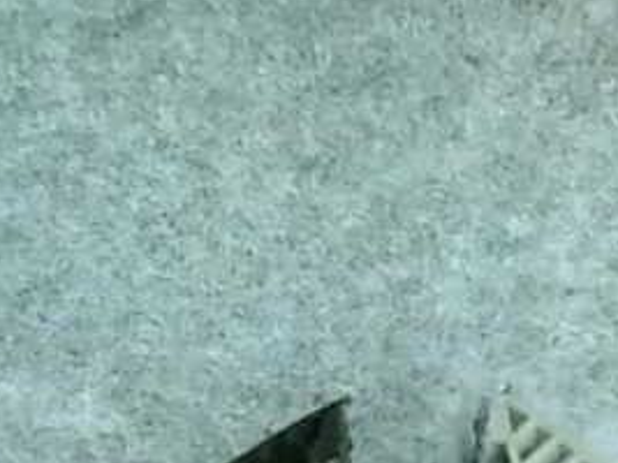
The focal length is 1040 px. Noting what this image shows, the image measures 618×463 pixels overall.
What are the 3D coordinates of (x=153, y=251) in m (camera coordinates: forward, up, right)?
(0.157, -0.003, -0.023)

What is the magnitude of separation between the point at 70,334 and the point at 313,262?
39 millimetres

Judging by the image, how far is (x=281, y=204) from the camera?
15.3 cm

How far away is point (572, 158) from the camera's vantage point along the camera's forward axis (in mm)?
147

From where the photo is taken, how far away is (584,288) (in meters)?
0.151

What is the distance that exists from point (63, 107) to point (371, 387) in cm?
6.0

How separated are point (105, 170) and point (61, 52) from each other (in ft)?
0.057

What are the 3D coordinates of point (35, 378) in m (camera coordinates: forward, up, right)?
(0.164, -0.023, -0.041)

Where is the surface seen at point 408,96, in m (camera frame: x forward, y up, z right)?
(0.148, 0.019, 0.014)

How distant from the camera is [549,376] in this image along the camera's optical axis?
15.5 cm

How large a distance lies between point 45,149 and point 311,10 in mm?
43

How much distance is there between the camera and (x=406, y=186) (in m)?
0.151

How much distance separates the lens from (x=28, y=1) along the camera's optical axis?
0.490 ft

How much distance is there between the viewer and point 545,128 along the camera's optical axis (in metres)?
0.147

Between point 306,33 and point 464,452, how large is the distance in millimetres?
68

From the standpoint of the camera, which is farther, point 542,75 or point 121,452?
point 121,452

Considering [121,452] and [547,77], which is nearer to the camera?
[547,77]

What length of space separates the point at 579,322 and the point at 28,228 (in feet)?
0.270

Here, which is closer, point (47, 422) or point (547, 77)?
point (547, 77)

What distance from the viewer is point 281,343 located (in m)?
0.159

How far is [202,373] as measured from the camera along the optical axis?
0.161 m
